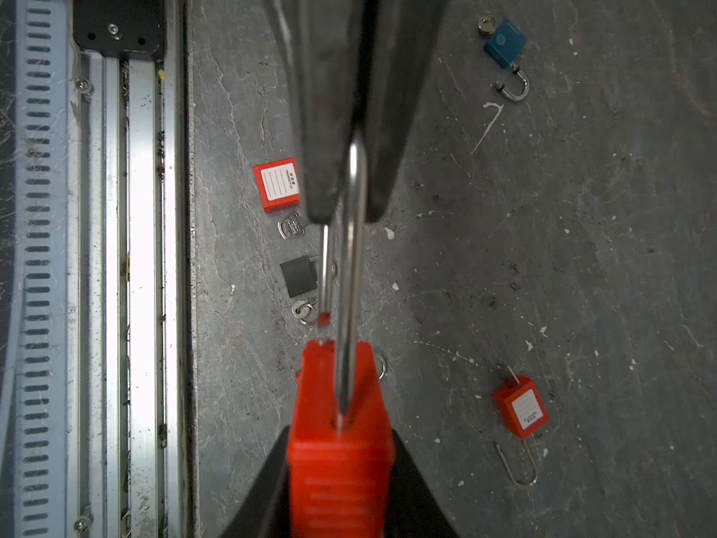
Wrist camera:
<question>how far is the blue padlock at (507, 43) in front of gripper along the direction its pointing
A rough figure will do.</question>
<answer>That'd be 13 inches.</answer>
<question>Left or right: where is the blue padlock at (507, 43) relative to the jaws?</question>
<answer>Right, I think.</answer>
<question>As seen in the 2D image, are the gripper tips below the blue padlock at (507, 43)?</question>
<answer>Yes.</answer>
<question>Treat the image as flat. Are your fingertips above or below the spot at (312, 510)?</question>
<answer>The fingertips appear above the spot at (312, 510) in the image.</answer>
